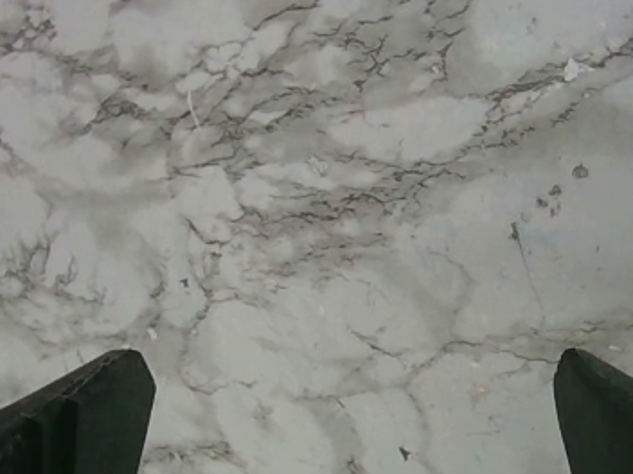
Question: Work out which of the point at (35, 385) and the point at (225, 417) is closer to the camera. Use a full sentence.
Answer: Comparing how far the point at (35, 385) and the point at (225, 417) are from the camera, the nearer is the point at (225, 417).

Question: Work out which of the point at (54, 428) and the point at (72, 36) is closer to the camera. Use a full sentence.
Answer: Comparing how far the point at (54, 428) and the point at (72, 36) are from the camera, the nearer is the point at (54, 428).

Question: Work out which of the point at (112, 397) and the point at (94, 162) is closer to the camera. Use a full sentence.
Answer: Comparing how far the point at (112, 397) and the point at (94, 162) are from the camera, the nearer is the point at (112, 397).

